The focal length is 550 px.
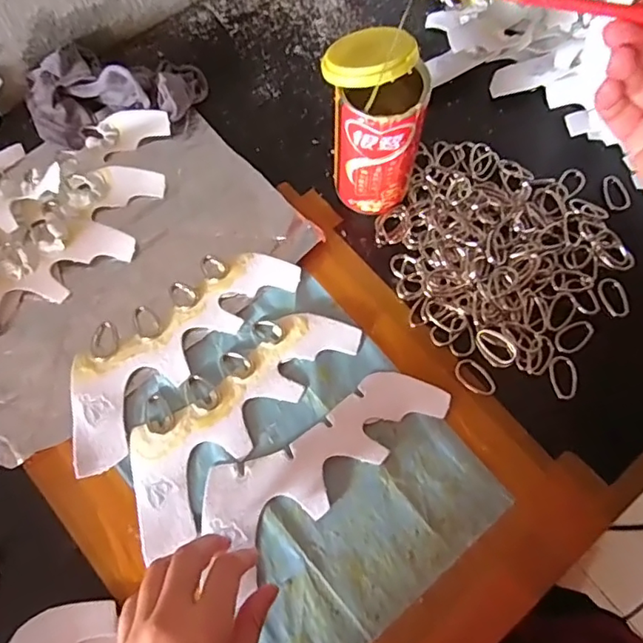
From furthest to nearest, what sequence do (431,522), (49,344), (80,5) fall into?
(80,5) → (49,344) → (431,522)

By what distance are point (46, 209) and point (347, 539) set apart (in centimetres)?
36.7

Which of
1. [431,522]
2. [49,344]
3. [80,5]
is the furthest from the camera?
[80,5]

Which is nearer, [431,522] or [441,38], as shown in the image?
[431,522]

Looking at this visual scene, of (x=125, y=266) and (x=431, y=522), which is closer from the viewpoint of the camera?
(x=431, y=522)

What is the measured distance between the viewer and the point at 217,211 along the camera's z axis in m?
0.474

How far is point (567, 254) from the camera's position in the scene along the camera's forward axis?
452 mm

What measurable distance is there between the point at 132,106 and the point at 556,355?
0.427m

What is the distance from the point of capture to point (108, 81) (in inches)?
19.11

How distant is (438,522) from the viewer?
385mm

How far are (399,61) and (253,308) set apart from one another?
0.208 meters

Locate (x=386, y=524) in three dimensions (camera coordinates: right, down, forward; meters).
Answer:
(0.046, 0.144, 0.384)

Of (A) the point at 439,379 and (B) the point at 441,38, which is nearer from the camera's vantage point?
(A) the point at 439,379

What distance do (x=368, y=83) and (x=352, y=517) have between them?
298 mm

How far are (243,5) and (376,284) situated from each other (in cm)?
33.1

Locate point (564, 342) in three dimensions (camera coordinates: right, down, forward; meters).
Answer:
(0.191, 0.017, 0.429)

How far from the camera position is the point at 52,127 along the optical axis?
1.628ft

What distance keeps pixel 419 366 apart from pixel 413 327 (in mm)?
32

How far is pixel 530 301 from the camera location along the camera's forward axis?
1.431 ft

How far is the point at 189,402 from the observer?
41.5 cm

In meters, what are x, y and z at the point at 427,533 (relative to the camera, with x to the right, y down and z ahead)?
(0.074, 0.148, 0.380)

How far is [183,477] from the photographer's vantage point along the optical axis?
0.396 meters

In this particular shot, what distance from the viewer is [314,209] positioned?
471 mm
